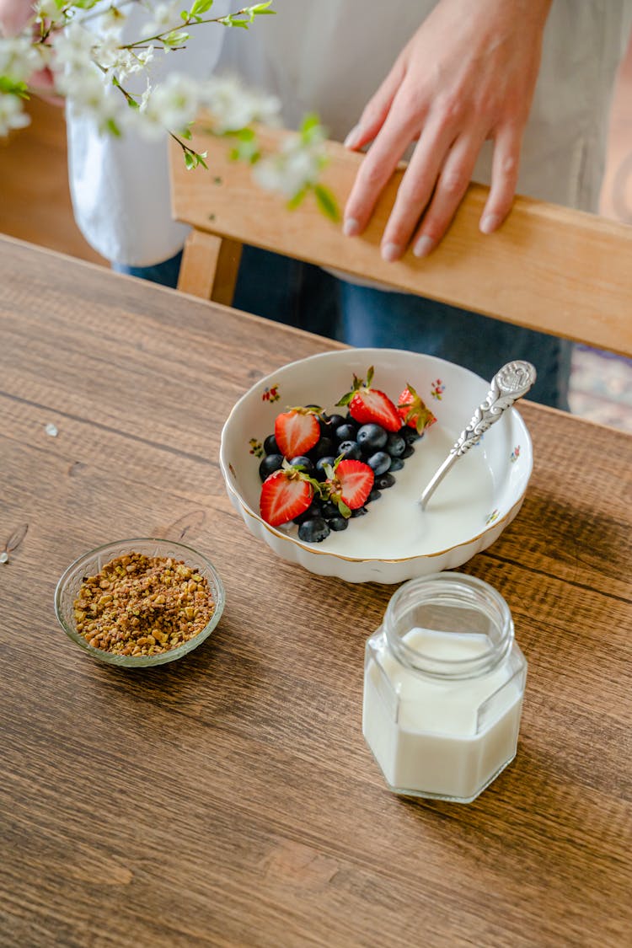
The vector from the glass jar at (443, 688) to the dark denim jeans at (386, 318) has a length of 51.7 centimetres.
Measured from the camera, the small glass bowl at (146, 548) is 77.9 centimetres away.
Of the dark denim jeans at (386, 318) and the white ceramic bowl at (396, 508), the shallower in depth is the white ceramic bowl.
The depth gap between the glass jar at (443, 688) and the farther sliced strawberry at (371, 404) is 14.3 centimetres.
The distance separating the white ceramic bowl at (396, 508) and the small glass bowl at (146, 548) is roughly 14.0 centimetres.
The range from the camera to the point at (306, 313) is 126.5 centimetres.
